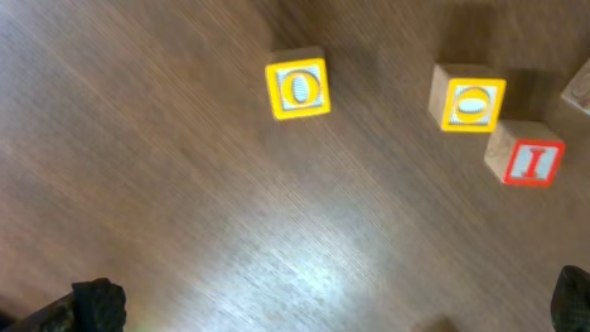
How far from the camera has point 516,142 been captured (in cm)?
22.3

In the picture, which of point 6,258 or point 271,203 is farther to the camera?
point 6,258

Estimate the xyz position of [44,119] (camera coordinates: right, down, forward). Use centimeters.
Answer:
(-15.4, -2.9, 26.3)

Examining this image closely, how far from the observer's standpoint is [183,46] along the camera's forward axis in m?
0.238

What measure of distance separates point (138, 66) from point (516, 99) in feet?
0.756

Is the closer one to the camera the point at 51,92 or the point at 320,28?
the point at 320,28

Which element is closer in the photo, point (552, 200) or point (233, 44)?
point (233, 44)

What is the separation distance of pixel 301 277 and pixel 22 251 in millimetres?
206

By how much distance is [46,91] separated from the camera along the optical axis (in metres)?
0.255

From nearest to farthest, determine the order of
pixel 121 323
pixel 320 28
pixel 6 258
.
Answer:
1. pixel 121 323
2. pixel 320 28
3. pixel 6 258

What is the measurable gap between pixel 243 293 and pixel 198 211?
0.081 m

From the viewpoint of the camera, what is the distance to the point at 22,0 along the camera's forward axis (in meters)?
0.231

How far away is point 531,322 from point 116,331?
0.353m

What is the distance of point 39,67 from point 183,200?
4.57 inches

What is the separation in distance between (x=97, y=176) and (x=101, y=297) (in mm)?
218

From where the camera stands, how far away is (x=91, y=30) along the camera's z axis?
0.776 feet

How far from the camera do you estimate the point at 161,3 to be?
0.748 feet

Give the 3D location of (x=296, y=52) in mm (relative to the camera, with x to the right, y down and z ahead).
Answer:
(1, -63, 227)

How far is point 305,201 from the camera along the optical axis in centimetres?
28.5

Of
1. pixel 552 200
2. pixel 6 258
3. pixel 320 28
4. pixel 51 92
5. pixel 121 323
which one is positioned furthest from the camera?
pixel 6 258

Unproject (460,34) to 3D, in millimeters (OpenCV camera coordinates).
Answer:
(96, -76, 228)

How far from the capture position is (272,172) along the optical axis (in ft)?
0.902

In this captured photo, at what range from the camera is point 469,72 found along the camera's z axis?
0.717 ft
